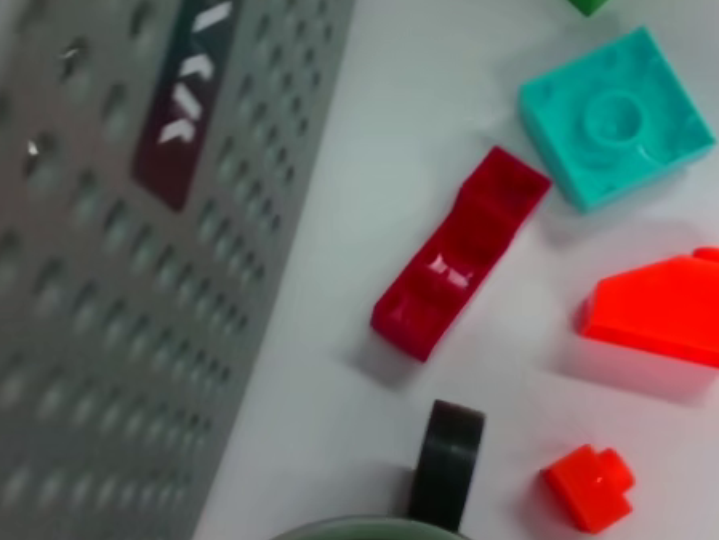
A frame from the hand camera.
In the comparison between point (311, 505) and point (271, 20), the closer to the camera is point (271, 20).
The distance separating point (511, 202) and point (282, 282) is roughly 54 millimeters.
Measured in 3D, the distance from point (311, 505) to point (290, 402) is 23 millimeters.
The distance separating point (224, 484) and point (436, 202) is roughly 79 millimeters.
The photo places point (511, 202) at a depth of 215 millimeters.
From where the picture was taken, point (282, 282) is about 221 millimeters away.
